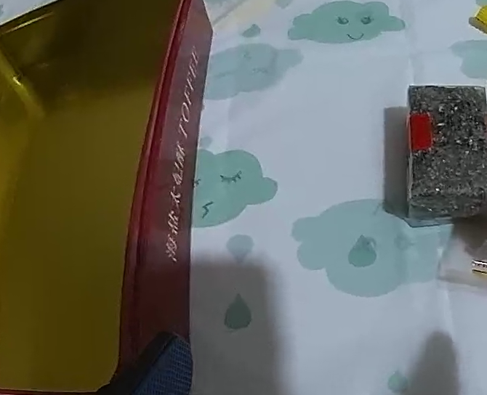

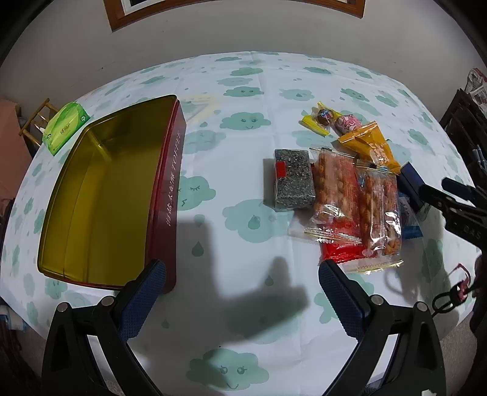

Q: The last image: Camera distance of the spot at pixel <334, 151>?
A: 0.215 m
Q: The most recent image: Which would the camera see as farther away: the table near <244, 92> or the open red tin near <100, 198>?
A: the table
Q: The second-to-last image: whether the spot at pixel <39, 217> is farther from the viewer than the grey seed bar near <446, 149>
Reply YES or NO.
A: YES
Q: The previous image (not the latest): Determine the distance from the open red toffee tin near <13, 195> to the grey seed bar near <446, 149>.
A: 0.249 m
